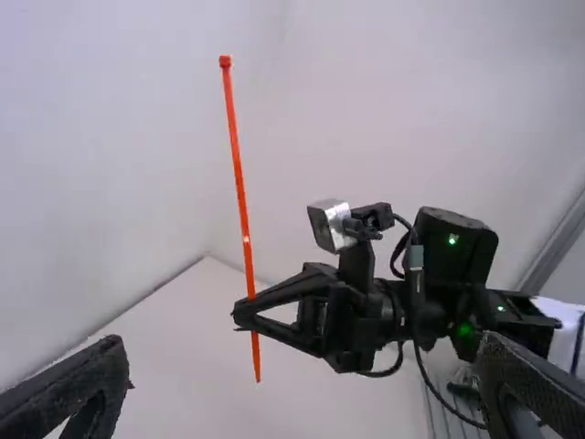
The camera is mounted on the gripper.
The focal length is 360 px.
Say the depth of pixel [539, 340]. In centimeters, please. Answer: It's roughly 30.7 centimeters from the lens.
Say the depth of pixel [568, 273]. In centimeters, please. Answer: It's roughly 86.2 centimeters from the lens.
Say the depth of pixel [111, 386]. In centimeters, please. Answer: It's roughly 8.7 centimeters from the lens.
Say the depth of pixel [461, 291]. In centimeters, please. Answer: It's roughly 32.1 centimeters from the lens.
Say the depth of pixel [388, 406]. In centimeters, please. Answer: It's roughly 78.0 centimeters from the lens.
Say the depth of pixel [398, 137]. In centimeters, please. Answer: It's roughly 87.7 centimeters from the lens.
